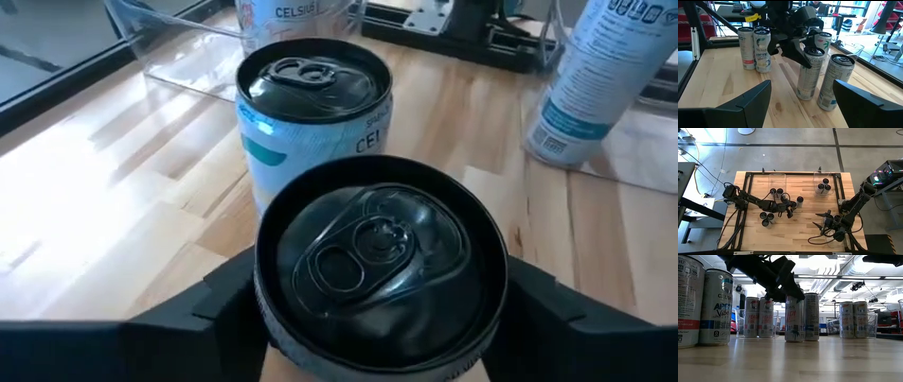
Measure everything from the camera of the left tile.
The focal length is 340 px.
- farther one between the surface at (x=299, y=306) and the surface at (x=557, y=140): the surface at (x=557, y=140)
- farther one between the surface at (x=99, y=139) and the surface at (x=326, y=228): the surface at (x=99, y=139)
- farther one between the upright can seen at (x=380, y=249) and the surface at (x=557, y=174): the surface at (x=557, y=174)
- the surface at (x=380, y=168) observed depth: 3.6 inches
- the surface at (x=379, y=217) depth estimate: 3.2 inches
